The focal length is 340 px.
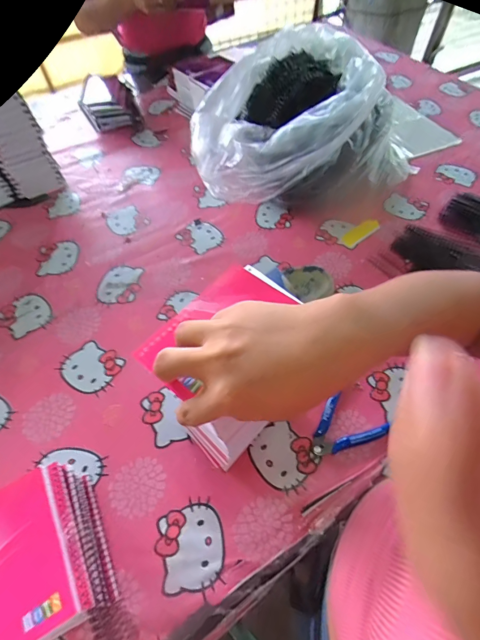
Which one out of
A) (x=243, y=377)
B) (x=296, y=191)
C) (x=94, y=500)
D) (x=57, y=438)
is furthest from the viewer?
(x=296, y=191)

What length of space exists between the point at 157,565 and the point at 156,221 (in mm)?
551

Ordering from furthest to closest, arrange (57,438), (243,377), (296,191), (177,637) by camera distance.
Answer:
(296,191) → (57,438) → (177,637) → (243,377)

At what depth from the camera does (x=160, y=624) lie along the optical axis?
13.31 inches

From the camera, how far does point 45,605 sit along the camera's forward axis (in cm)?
28.2

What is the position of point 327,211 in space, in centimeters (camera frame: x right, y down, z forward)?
(16.1, -20.2, 63.1)

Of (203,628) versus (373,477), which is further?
(373,477)

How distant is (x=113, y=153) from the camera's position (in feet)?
2.631

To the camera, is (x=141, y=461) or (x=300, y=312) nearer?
(x=300, y=312)

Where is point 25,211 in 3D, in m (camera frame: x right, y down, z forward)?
(-0.435, -0.219, 0.691)

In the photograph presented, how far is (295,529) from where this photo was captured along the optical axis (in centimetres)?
37.8

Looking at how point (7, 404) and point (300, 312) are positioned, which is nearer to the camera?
point (300, 312)

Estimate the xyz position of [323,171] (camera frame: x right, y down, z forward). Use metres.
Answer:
(0.138, -0.247, 0.567)

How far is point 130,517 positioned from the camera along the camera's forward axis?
0.388 meters

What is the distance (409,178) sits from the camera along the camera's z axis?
0.707 meters

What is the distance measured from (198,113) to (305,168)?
0.208 metres

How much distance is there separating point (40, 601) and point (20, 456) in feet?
0.633

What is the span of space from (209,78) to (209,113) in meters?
0.236

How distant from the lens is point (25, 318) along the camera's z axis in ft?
1.788

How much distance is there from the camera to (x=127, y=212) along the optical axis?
680mm

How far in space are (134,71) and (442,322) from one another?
122.0 centimetres

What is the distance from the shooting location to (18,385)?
1.586 ft

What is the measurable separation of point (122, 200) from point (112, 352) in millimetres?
358
